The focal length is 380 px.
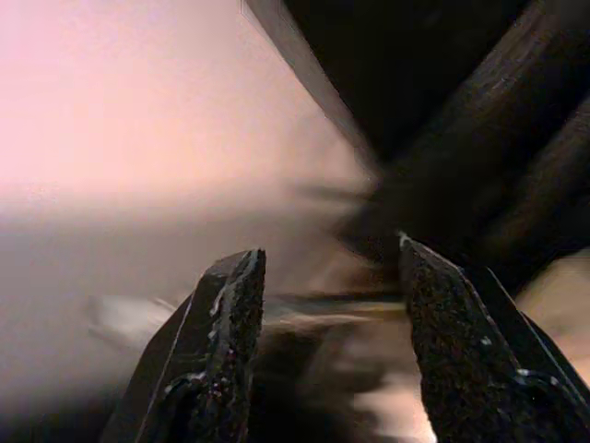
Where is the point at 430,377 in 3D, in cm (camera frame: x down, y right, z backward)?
(3.6, 3.0, -8.5)

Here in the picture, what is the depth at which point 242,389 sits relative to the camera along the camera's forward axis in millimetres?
79

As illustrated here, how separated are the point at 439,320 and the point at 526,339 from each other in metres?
0.019

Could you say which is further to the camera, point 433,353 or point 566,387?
point 433,353

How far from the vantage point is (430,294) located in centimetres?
8.7

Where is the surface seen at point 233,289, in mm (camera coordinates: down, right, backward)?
(15, -14, -80)

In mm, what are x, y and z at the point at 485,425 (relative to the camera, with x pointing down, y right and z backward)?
(36, 33, -66)

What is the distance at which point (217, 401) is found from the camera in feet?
0.215

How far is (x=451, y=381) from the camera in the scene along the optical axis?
0.255ft

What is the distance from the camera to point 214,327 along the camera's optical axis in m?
0.072

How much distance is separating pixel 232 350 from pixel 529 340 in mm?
54

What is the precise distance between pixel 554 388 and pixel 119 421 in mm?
69

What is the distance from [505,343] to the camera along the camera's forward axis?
0.066 m

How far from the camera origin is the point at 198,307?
7.6 cm

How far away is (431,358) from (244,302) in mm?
45

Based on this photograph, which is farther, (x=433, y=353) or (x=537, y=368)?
(x=433, y=353)

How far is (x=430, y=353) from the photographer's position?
87 mm

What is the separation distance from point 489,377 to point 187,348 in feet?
0.179

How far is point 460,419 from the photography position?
0.073m
